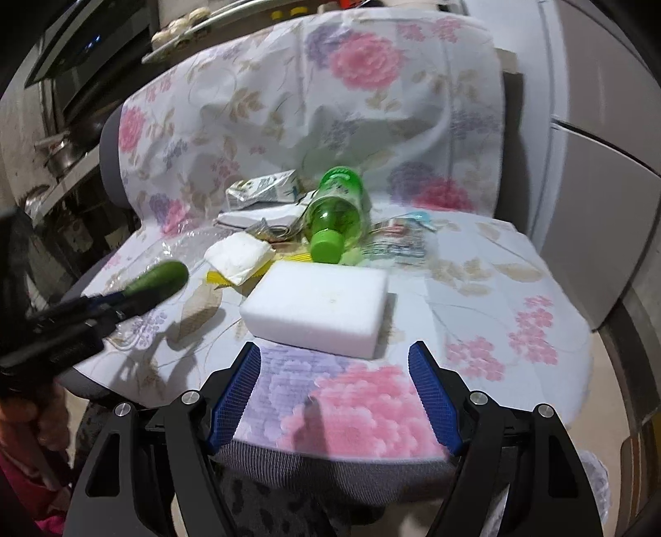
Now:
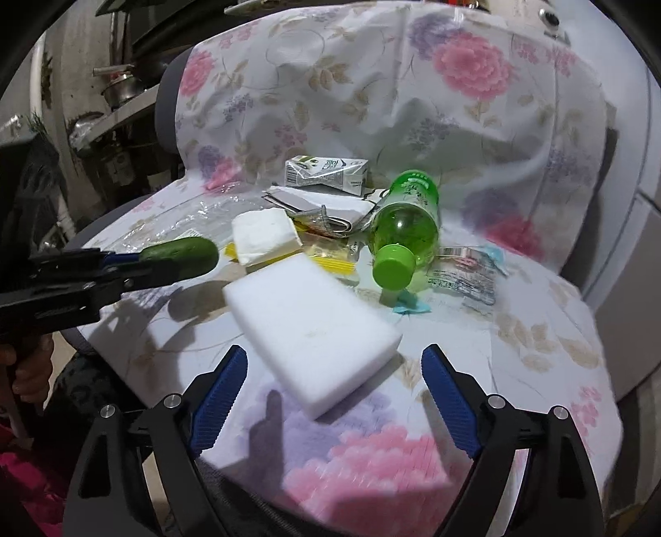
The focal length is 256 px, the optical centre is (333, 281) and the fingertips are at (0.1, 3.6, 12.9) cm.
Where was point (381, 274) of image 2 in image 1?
[317, 257]
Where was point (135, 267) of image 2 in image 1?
[122, 301]
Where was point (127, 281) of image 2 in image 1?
[119, 312]
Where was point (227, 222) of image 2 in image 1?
[188, 254]
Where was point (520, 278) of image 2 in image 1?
[449, 229]
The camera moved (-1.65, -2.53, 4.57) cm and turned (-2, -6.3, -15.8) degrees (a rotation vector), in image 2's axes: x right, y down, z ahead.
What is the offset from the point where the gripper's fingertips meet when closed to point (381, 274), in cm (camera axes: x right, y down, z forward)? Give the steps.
Match in image 1: (317, 257)
Lens distortion: small
With the camera's turn undone = (317, 257) rotated by (2, 6.3, 15.8) degrees = (353, 248)
Parallax in x = 353 - 381 = -28 px
Pixels from centre = 353 - 333 = 20 px
Depth = (focal length · move right - pixels from centre · move ahead) / parallax = (256 · (-1.65) - 20 · 4.57) / (-28) = (-422.4 - 91.4) / (-28) = -513.8 / (-28) = 18.3 cm
Right of the camera = (x - centre x) · depth / focal length = (381 - 333) · 18.3 / 256 = 3.4 cm
Down from the camera = (y - centre y) · depth / focal length = (274 - 281) · 18.3 / 256 = -0.5 cm
From the fingertips = (right, down, depth) - fingertips = (3.4, -0.5, 18.3) - (0.1, 3.6, 12.9) = (3.3, -4.1, 5.4) cm
Would the fingertips close on that exact spot? no
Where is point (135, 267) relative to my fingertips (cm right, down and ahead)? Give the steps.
Match in image 1: (122, 301)
Lens distortion: too large to triangulate
Depth by eye ≈ 12.3 cm
Right of the camera ≈ -12.2 cm
Down from the camera ≈ -0.9 cm
From the fingertips = (right, down, depth) - fingertips = (-12.2, -0.9, 12.3) - (0.1, 3.6, 12.9) = (-12.3, -4.5, -0.6) cm
Would the fingertips close on that exact spot? no
